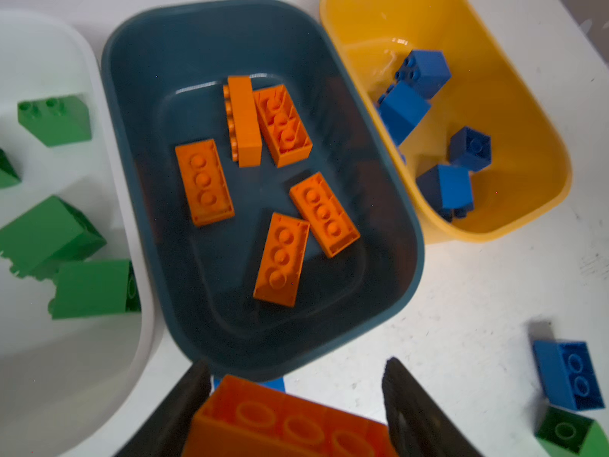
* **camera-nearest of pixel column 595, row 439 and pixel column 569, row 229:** pixel column 595, row 439
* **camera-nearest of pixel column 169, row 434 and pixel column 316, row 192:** pixel column 169, row 434
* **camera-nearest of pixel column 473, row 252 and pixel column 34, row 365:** pixel column 34, row 365
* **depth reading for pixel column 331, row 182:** 23.9 centimeters
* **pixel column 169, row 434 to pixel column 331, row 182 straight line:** 20.5 centimeters
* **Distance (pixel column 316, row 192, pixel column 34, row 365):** 22.6 centimeters
